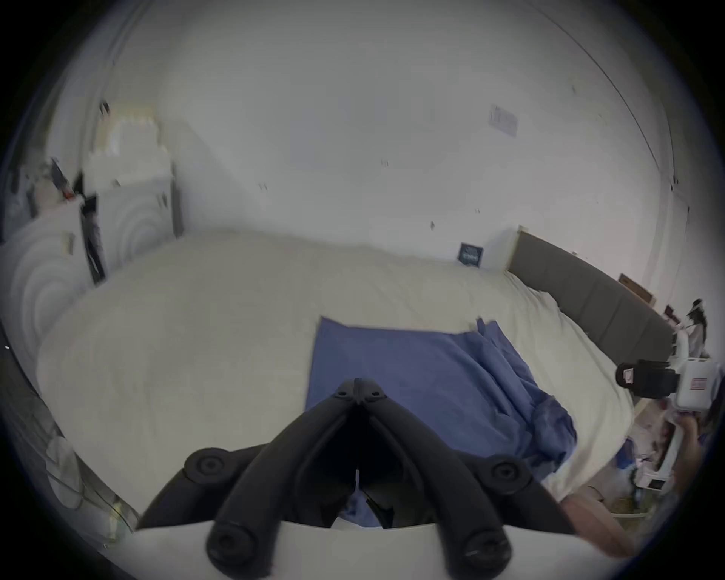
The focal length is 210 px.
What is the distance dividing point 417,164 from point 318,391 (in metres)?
1.140

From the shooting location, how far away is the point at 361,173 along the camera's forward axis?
1013 mm

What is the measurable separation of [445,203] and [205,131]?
149.6 cm

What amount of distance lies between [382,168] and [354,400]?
115.5 cm

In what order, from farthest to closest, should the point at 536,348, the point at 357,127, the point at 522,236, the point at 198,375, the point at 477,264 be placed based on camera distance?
the point at 477,264, the point at 522,236, the point at 357,127, the point at 536,348, the point at 198,375

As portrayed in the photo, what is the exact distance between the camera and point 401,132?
913mm

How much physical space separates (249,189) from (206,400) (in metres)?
1.120

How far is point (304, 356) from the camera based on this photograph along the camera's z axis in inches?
15.57

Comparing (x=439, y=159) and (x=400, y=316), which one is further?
(x=439, y=159)

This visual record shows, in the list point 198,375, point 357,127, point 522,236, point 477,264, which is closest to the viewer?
point 198,375

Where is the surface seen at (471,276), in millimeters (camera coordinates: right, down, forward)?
(543, -72, 984)

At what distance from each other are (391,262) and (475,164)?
0.802 metres

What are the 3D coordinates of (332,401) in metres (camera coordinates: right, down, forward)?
(-0.013, 0.049, 0.086)

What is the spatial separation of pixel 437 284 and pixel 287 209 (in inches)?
33.92

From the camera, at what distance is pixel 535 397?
1.136 ft

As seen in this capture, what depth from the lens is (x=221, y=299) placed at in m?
0.492

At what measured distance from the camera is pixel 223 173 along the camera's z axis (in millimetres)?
941

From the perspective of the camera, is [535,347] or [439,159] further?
[439,159]

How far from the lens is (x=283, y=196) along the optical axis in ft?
3.418

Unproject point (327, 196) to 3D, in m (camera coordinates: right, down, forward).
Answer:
(-0.190, -0.502, 1.060)

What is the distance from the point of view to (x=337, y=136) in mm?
912

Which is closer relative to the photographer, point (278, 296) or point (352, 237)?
point (278, 296)

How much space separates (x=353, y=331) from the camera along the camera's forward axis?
1.575ft
